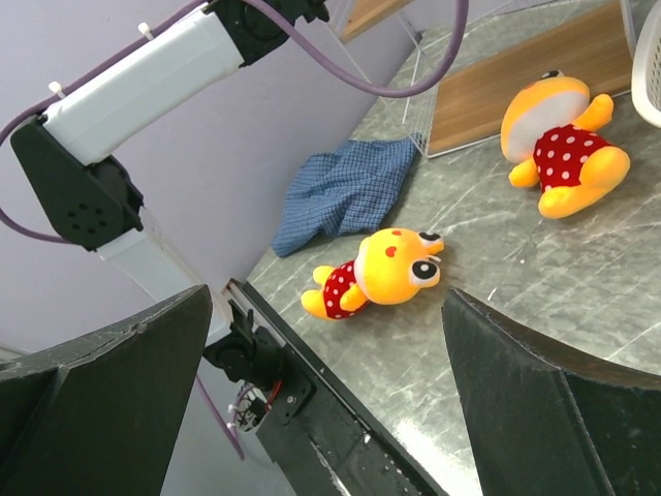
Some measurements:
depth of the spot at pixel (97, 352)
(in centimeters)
about 8.5 cm

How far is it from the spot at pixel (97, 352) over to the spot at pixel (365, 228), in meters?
about 0.588 m

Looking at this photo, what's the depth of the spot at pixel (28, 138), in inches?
about 13.8 in

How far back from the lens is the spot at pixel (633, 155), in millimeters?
about 457 mm

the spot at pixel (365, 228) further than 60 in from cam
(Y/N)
N

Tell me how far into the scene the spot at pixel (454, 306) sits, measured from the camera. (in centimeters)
about 13.3 cm

